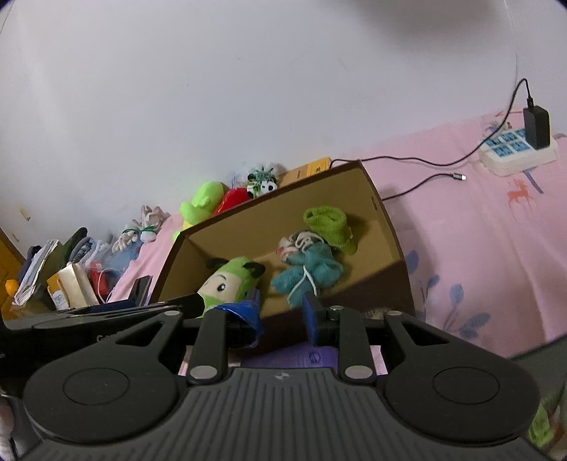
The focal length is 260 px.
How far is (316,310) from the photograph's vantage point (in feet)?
0.32

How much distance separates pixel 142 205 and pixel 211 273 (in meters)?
0.51

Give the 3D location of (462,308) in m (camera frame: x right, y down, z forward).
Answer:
(0.204, 0.089, 0.243)

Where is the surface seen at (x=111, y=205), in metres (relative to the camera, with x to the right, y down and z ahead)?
(-0.665, -0.099, 0.857)

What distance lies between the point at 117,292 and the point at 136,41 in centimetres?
68.6

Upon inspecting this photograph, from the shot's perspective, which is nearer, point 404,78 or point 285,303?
point 285,303

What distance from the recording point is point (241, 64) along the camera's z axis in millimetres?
501

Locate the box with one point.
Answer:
[385, 227]

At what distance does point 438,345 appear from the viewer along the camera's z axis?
0.06 meters

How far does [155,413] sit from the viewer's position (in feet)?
0.13

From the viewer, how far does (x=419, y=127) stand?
53.5cm

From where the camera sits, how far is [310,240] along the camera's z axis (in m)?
0.37

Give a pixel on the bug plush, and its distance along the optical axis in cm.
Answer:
[230, 280], 36.7 cm

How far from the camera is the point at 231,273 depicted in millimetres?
377

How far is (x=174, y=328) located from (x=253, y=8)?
1.971 feet

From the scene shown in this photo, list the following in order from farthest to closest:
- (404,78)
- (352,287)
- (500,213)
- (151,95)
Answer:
(151,95)
(404,78)
(500,213)
(352,287)

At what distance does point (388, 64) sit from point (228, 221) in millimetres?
467

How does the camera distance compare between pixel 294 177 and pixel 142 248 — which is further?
pixel 142 248

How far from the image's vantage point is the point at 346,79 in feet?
1.62
